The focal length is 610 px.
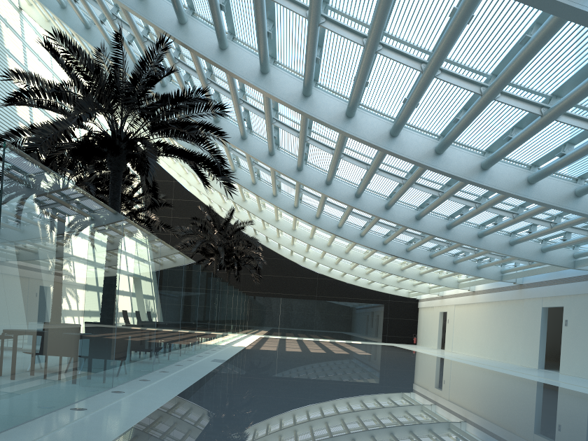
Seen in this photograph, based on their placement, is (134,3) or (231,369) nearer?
(134,3)

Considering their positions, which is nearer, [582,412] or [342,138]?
[582,412]

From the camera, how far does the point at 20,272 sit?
5809 mm

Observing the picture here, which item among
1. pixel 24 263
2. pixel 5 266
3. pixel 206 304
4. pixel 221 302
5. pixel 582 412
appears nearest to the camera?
pixel 5 266

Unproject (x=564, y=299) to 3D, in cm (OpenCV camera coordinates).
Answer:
(906, 265, 2054)

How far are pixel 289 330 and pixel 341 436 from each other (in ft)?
114

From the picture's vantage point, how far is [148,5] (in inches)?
510

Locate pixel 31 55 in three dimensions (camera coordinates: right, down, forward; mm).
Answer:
(-10739, -6637, 25987)

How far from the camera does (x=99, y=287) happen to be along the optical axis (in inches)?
325

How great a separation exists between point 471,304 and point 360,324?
11.7 meters

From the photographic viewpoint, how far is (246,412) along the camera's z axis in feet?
25.6

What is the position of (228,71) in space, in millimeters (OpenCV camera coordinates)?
(-1319, -2930, 12814)

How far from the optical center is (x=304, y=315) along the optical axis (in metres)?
41.3

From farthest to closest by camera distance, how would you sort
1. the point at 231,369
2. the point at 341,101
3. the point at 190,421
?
the point at 231,369, the point at 341,101, the point at 190,421

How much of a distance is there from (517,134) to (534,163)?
2140mm

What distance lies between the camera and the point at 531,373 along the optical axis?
19218mm

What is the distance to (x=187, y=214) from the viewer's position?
143ft

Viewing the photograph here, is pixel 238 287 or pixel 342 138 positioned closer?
pixel 342 138

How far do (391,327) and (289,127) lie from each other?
29.3 metres

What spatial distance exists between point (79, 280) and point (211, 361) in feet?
29.2

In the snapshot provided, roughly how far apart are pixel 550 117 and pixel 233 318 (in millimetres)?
22302

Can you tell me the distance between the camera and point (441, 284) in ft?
99.6

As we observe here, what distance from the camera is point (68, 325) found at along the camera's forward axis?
280 inches
